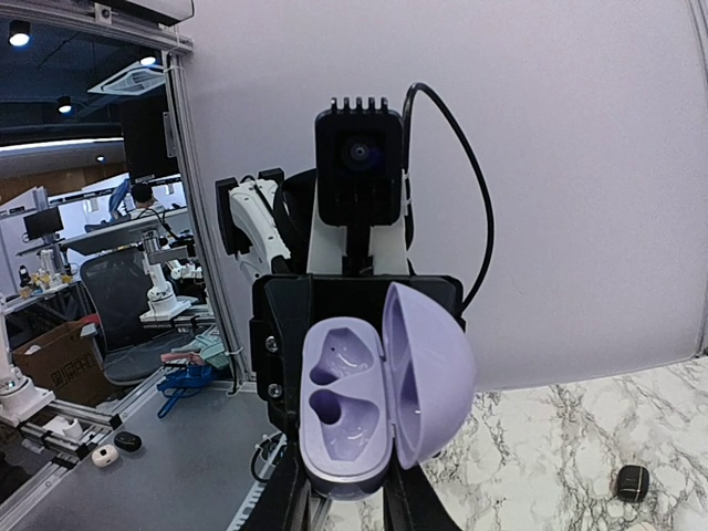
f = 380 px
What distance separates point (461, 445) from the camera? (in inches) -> 19.9 in
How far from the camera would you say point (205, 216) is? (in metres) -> 0.729 m
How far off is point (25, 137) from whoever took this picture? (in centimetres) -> 339.7 cm
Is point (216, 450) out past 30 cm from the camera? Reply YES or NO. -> YES
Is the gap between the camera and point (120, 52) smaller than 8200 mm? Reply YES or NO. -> YES
